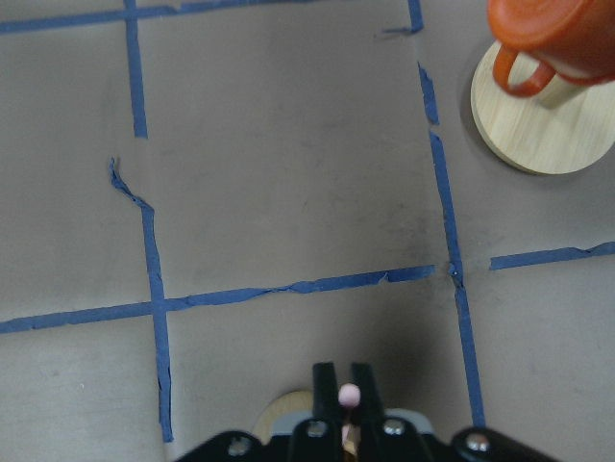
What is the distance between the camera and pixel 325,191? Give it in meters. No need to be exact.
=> about 0.36 meters
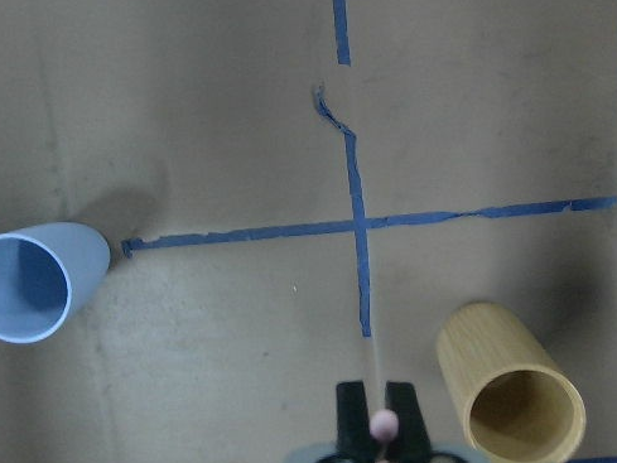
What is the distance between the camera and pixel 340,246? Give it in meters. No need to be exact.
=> about 0.51 meters
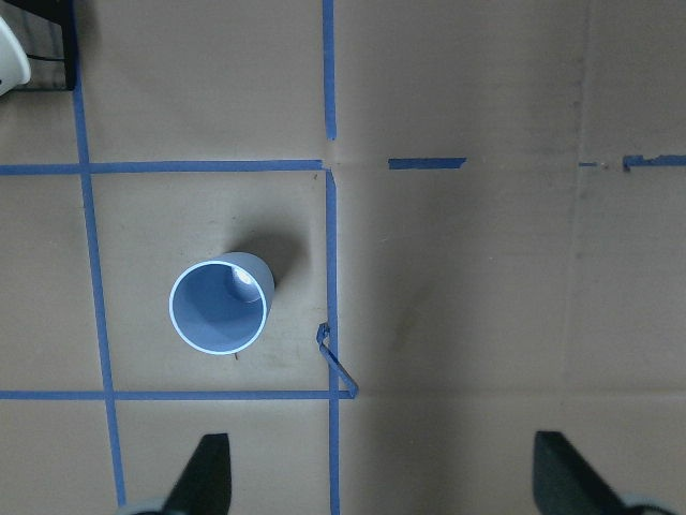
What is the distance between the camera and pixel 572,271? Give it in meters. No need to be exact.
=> about 0.49 meters
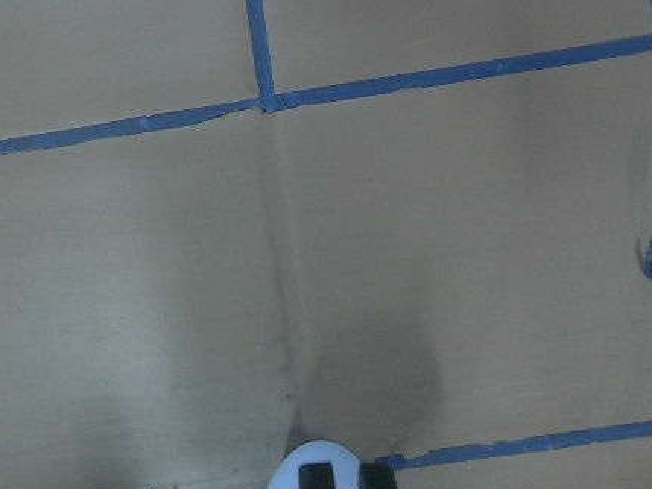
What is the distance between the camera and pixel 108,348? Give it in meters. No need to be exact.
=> about 0.45 meters
